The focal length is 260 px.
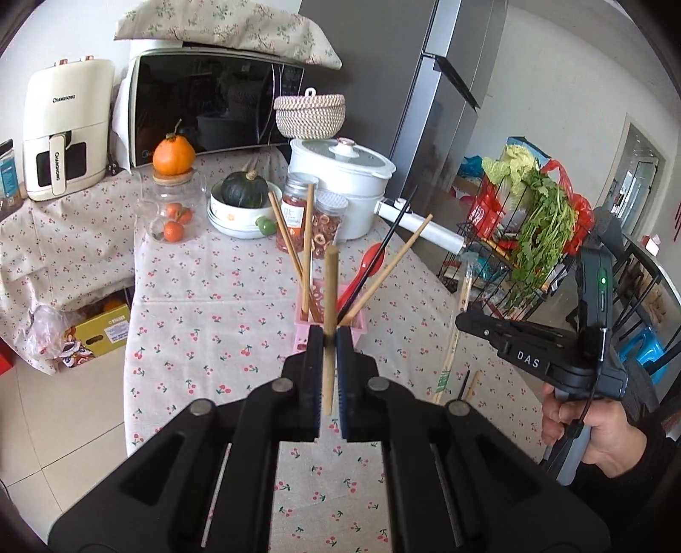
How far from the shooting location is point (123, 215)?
0.467 meters

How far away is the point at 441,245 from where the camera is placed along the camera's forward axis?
1.700 ft

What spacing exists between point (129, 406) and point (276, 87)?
716mm

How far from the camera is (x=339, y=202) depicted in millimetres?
463

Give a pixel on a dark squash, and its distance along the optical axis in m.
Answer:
[245,189], 0.468 m

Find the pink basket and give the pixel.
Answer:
(356, 326)

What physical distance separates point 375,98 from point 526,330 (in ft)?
2.411

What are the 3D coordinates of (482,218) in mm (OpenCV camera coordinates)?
(372, -120, 550)

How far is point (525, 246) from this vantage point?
1.260 feet

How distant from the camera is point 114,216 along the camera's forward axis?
448 millimetres

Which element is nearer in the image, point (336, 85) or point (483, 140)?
point (336, 85)

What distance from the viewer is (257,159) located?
70.4 centimetres

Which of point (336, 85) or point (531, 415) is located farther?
point (336, 85)

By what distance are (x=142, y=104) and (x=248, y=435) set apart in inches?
22.26

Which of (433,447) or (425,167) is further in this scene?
(425,167)

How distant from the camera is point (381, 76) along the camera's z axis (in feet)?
2.022

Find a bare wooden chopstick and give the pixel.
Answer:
(329, 315)

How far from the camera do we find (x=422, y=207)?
1033 millimetres

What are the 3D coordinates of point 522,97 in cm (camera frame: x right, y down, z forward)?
(198.8, -174.5, 168.4)

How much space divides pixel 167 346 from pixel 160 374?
41 mm
